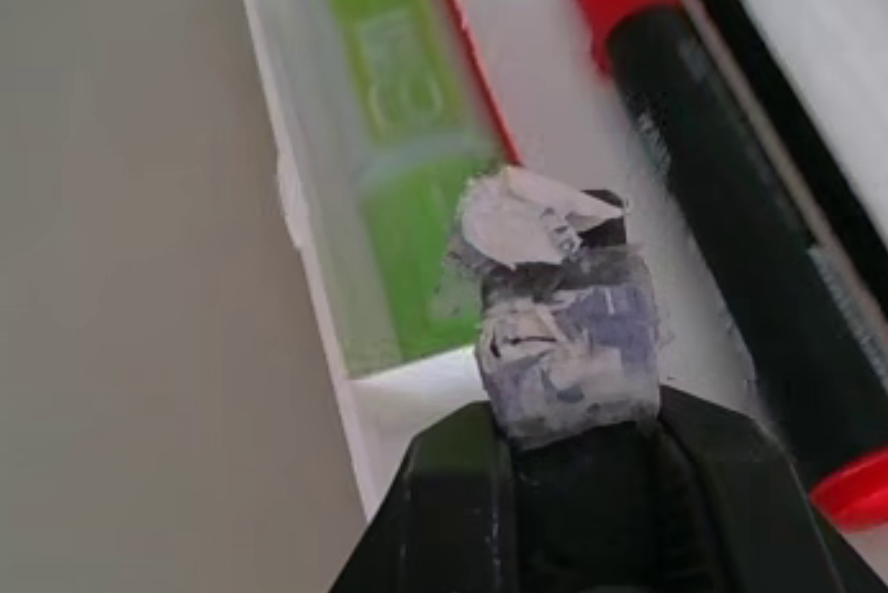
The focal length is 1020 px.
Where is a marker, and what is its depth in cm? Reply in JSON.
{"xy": [866, 460], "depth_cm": 13.3}
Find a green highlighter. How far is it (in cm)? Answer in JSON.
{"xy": [427, 145], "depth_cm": 17.3}
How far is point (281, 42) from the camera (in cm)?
20.2
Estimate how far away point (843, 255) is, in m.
0.159
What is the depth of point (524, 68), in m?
0.195
